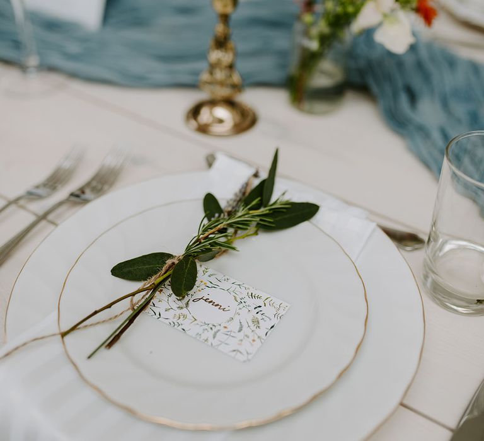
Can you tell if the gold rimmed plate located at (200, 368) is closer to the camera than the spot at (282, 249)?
Yep.

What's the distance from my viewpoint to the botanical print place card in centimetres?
Roughly 50.4cm.

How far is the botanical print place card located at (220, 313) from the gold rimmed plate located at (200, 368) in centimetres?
Roughly 4.6cm.

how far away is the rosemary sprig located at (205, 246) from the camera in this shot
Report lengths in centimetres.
Roughly 53.0cm.

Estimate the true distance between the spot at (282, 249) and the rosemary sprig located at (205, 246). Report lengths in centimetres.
Roughly 5.8cm.

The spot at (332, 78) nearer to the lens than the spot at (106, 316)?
Nope.

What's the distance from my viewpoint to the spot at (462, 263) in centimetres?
Roughly 54.9cm.

